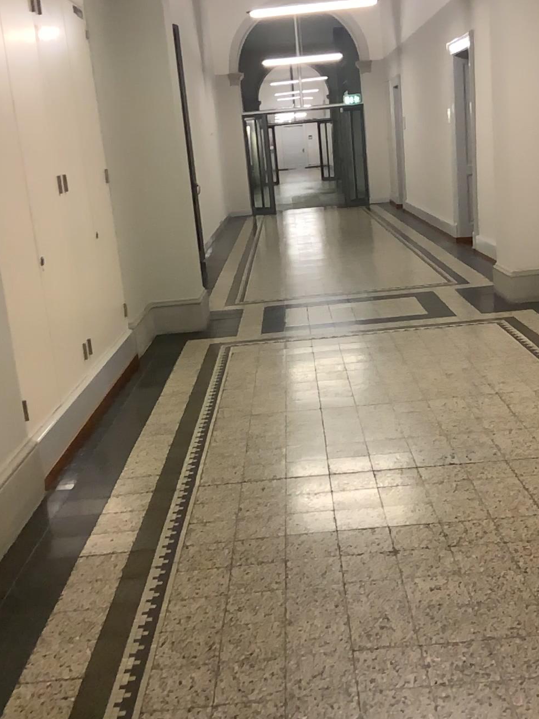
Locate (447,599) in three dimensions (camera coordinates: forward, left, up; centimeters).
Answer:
(285, -57, -78)

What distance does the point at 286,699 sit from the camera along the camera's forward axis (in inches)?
95.8

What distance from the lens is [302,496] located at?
3780mm

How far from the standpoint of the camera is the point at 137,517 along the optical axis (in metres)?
3.73

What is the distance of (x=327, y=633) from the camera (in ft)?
8.96

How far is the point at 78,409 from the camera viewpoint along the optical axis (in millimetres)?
4981

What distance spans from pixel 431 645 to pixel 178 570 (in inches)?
40.0

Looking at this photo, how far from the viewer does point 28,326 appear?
426cm

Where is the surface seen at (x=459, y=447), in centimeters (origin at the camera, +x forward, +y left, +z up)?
(417, -91, -41)

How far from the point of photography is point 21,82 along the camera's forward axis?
4.57 m

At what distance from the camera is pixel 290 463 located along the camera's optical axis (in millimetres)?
4173

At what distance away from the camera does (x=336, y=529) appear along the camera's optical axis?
3.43m

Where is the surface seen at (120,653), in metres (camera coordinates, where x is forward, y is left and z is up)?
(2.75, 0.46, -0.90)
